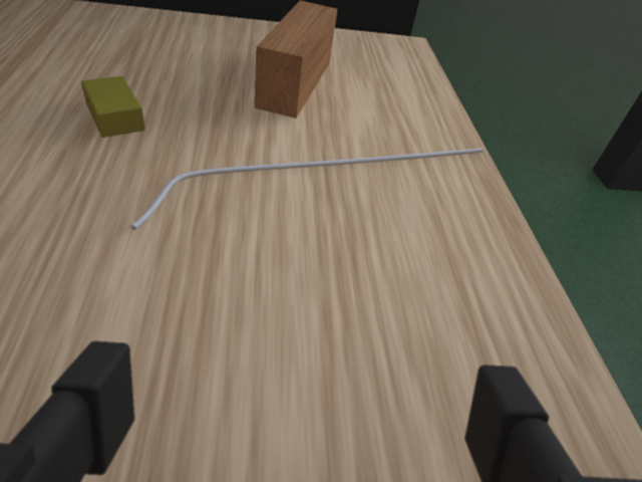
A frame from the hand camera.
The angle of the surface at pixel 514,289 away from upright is 90 degrees.
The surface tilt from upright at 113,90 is 90 degrees.
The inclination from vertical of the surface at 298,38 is 90 degrees.
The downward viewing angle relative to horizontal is 43 degrees.
